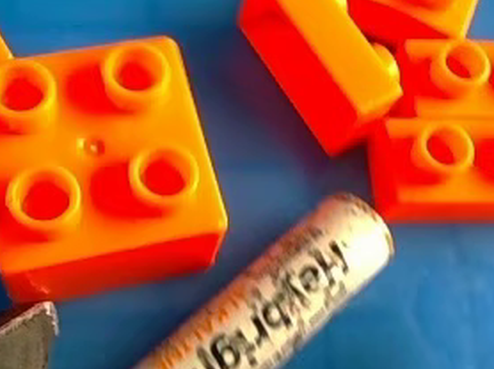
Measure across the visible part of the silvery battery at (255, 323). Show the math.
Real span ≈ 1.3 cm
Endpoints: (224, 290), (289, 358)
Span in the image = √((289 − 224)² + (358 − 290)²) = 94 px
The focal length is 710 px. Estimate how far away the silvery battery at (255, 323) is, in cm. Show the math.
Depth = focal length × real span / span in the image = 710 × 1.3 / 94 = 9.8 cm
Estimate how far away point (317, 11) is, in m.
0.11
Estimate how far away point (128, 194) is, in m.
0.09
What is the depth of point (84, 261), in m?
0.09
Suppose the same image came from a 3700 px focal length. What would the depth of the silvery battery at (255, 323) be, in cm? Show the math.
Depth = focal length × real span / span in the image = 3700 × 1.3 / 94 = 51.2 cm
